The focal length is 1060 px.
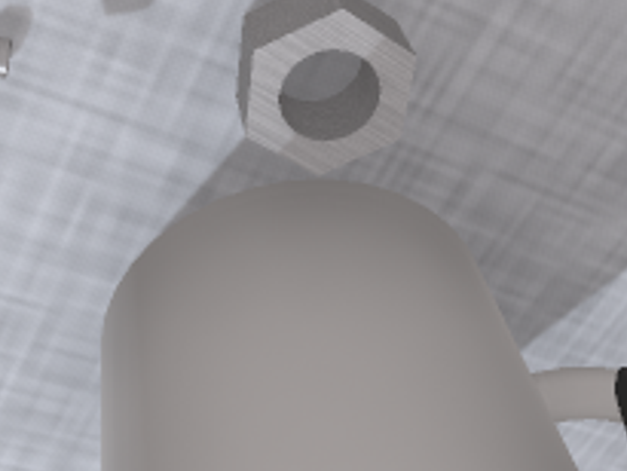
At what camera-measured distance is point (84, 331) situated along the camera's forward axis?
203mm

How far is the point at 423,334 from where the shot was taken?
0.160 meters

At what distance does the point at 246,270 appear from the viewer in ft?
0.565

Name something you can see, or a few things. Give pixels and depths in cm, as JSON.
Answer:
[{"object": "nut", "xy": [341, 114], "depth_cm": 17.7}]

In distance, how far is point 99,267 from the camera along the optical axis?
0.195 meters
